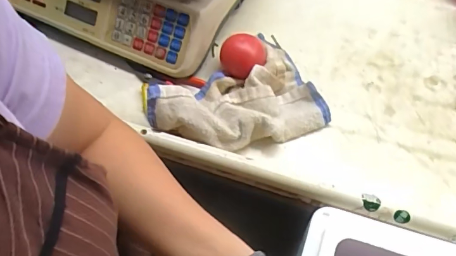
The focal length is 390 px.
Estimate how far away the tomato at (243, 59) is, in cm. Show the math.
Edges: (219, 56), (267, 56)
Physical size ≈ 6.7 cm
Size in the image = 267 - 219 = 48 px
Distance from the camera = focal length * physical size / size in the image = 390 * 6.7 / 48 = 54.4 cm
